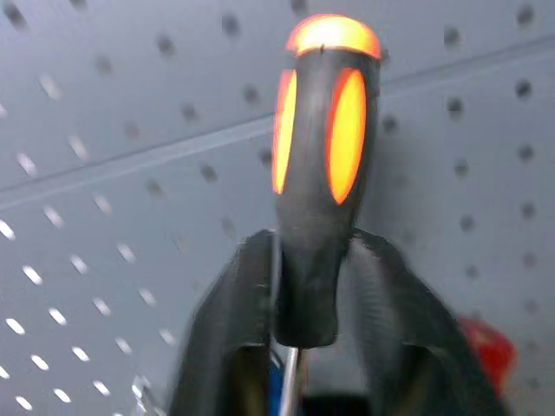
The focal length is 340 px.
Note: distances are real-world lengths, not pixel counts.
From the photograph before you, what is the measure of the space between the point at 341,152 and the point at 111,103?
4.33 inches

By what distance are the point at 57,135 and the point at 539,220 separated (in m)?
0.222

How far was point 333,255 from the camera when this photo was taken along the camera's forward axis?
0.088m

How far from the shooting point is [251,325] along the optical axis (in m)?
0.062

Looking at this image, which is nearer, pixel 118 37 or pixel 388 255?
pixel 388 255

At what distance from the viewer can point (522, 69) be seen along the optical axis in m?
0.133

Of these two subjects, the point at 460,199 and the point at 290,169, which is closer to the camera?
the point at 290,169

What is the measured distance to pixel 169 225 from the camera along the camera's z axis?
6.37 inches

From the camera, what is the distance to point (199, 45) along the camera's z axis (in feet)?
0.441

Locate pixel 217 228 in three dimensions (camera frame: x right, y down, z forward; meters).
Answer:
(-0.028, 0.009, 0.161)

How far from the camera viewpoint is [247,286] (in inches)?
2.79

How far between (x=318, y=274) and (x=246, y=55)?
93mm

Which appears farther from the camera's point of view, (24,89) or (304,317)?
(24,89)

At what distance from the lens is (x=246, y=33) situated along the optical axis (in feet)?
0.433

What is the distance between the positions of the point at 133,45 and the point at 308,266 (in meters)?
0.114

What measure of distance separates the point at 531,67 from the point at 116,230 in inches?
7.55

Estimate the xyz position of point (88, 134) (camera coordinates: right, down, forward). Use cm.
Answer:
(-8.3, -3.3, 15.0)

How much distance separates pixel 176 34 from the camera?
0.437 feet

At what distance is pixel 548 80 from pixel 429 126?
0.048m

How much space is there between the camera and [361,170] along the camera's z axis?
0.285ft

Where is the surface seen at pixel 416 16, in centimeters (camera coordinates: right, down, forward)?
(5.3, -7.3, 12.8)
